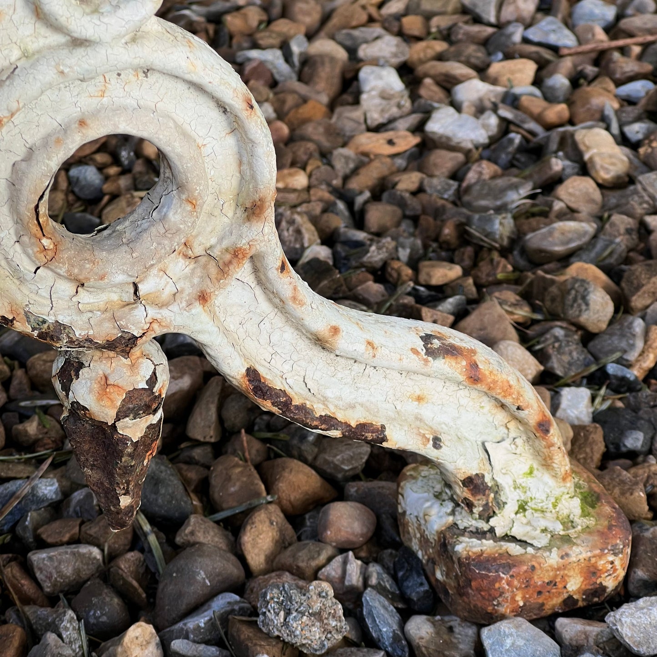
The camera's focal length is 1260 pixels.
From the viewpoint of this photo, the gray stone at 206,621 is 12.9 inches away.
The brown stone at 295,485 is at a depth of 14.5 inches.
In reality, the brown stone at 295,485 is 0.6 inches wide.
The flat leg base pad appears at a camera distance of 12.9 inches.
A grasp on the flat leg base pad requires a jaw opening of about 2.1 inches.
